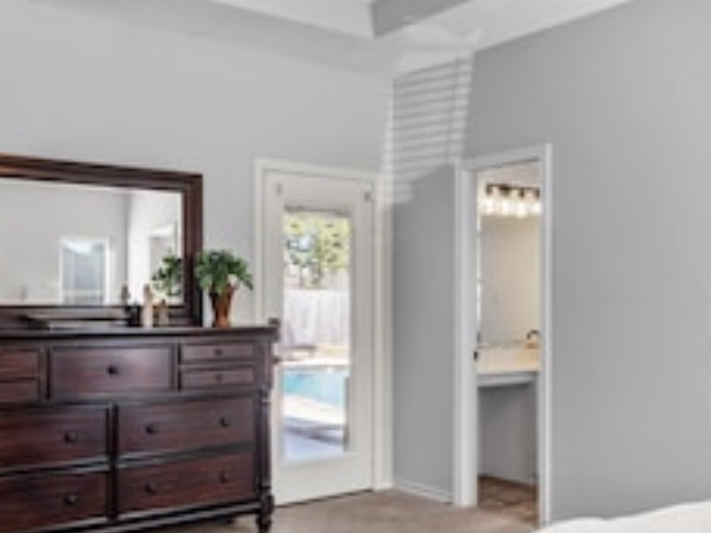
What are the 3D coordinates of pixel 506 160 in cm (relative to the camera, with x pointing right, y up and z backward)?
(84, 57, -507)

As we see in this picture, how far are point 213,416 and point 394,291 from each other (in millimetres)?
1690

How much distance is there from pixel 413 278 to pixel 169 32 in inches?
77.8

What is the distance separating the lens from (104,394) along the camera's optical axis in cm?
417

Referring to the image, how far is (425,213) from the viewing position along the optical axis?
18.3ft

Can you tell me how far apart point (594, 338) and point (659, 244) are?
59 cm

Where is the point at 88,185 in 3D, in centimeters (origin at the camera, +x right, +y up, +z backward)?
(-132, 39, -467)

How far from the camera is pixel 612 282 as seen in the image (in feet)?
14.7

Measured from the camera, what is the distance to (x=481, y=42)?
520cm

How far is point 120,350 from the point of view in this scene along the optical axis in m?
4.24

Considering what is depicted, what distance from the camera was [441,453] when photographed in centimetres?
538

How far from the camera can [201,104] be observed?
5.12 m

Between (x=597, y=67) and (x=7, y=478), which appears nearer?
(x=7, y=478)

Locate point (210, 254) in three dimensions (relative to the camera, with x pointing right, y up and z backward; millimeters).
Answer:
(-762, 52, -4939)

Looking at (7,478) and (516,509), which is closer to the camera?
(7,478)

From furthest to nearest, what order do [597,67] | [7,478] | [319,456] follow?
1. [319,456]
2. [597,67]
3. [7,478]

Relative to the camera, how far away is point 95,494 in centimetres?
410

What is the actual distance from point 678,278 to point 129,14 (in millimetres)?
2991

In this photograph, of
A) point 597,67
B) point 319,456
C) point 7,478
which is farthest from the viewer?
point 319,456

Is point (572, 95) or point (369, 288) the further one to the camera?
point (369, 288)

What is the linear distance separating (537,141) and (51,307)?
2621 millimetres

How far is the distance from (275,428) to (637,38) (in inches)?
114

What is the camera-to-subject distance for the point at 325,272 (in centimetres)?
557
